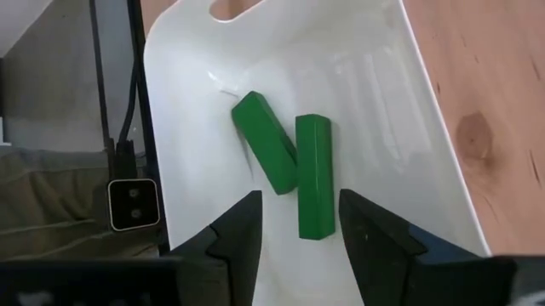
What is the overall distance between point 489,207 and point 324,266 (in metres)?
0.10

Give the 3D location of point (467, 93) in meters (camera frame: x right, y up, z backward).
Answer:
(0.105, 0.034, -0.151)

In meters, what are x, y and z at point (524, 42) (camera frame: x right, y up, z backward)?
(0.126, 0.058, -0.141)

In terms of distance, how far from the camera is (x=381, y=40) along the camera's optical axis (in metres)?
0.17

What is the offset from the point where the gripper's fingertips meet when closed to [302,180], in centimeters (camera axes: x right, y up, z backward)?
(0.5, 0.2, -6.5)

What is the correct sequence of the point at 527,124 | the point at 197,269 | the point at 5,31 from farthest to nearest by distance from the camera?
the point at 5,31
the point at 527,124
the point at 197,269

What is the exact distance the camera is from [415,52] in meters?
0.16

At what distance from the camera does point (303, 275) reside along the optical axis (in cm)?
19.1

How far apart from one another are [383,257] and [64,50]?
2.80 m

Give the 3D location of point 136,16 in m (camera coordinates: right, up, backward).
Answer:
(-0.157, 0.153, -0.305)

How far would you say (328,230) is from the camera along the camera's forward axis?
0.17 meters

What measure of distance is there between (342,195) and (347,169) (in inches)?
3.21

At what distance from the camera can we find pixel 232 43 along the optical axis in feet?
0.61

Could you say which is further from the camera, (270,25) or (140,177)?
(140,177)

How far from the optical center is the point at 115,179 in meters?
0.23

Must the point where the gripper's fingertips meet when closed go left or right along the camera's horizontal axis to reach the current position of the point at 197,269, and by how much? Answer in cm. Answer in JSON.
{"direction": "left", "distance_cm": 2.3}

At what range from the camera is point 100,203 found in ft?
0.73

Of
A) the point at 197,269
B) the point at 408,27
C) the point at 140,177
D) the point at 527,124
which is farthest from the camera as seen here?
the point at 140,177

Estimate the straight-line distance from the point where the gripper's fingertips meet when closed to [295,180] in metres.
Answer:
0.08

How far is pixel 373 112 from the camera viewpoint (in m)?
0.17

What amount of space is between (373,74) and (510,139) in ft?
0.26

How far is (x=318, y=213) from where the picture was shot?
168mm

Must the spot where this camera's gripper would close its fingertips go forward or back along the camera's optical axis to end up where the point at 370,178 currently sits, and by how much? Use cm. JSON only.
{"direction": "forward", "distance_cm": 6.3}

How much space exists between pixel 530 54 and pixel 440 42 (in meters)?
0.04

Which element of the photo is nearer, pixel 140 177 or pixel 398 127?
pixel 398 127

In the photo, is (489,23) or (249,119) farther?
(249,119)

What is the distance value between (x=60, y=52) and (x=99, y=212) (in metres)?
2.63
